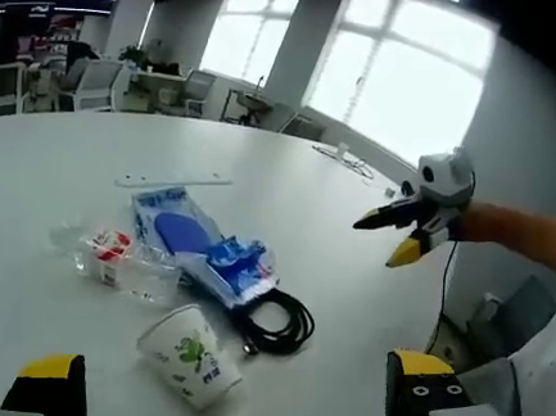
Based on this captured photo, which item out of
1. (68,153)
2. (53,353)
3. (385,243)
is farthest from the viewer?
(385,243)

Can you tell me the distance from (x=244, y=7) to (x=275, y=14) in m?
0.747

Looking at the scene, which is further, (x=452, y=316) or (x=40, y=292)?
(x=452, y=316)

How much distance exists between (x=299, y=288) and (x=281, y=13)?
150.78 inches

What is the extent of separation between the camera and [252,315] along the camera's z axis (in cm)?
32.6

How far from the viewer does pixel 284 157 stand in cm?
110.4

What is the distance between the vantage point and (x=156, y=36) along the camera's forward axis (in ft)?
15.729

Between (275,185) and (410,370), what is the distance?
27.32 inches

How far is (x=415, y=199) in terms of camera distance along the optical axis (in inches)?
15.36

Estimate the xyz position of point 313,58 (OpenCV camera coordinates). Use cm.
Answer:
(46.3, -170.6, 274.3)

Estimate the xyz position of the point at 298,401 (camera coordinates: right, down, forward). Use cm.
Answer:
(3.0, 20.6, 23.9)

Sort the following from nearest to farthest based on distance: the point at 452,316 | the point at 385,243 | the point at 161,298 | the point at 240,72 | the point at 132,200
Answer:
the point at 161,298, the point at 132,200, the point at 385,243, the point at 452,316, the point at 240,72

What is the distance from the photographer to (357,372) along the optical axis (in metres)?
0.304

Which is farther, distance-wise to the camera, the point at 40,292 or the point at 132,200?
the point at 132,200

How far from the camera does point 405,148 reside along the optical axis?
2.321 meters

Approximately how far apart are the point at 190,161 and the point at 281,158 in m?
0.464

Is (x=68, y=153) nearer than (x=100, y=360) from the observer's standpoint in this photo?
No

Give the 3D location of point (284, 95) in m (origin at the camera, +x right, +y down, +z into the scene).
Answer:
(0.112, -1.348, 3.060)

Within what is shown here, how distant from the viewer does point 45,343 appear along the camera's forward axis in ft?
0.535

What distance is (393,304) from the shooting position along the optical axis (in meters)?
0.485

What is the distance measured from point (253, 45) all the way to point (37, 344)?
4.082m

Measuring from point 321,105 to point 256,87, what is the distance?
1007mm

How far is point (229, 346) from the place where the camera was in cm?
27.1
